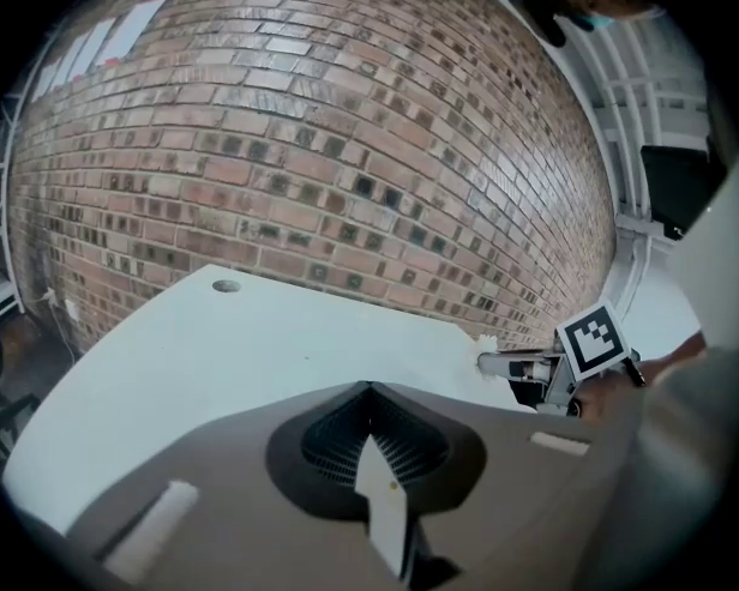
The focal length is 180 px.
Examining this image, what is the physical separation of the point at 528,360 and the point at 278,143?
58.7 cm

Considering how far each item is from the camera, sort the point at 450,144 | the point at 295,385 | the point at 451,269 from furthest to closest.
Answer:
the point at 451,269
the point at 450,144
the point at 295,385

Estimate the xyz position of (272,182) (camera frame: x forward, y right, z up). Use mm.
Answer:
(337, -217, 255)

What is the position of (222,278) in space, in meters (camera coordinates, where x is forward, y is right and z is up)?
(0.325, -0.318, 0.036)

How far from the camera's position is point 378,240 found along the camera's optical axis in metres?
0.459

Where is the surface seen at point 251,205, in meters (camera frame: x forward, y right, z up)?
(0.343, -0.271, 0.207)

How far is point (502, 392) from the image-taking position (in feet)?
1.060

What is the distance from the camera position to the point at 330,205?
0.393m

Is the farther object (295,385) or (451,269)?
(451,269)

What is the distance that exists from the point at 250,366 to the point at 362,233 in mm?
376

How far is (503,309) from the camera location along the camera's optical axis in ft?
2.401

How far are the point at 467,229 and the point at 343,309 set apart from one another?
1.479ft

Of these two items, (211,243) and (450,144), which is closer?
(211,243)

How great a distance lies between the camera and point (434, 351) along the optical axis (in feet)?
1.295

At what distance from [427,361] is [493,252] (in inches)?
19.72

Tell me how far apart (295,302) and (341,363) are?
179mm

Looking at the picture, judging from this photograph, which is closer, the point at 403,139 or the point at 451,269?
the point at 403,139

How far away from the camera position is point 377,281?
1.665ft

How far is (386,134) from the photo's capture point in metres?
0.349

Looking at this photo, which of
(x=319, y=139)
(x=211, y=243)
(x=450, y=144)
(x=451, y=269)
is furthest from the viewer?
(x=451, y=269)

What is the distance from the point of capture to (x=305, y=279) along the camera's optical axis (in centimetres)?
45.2

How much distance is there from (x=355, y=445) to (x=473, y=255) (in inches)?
24.96

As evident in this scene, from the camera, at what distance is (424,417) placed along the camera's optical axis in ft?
0.219
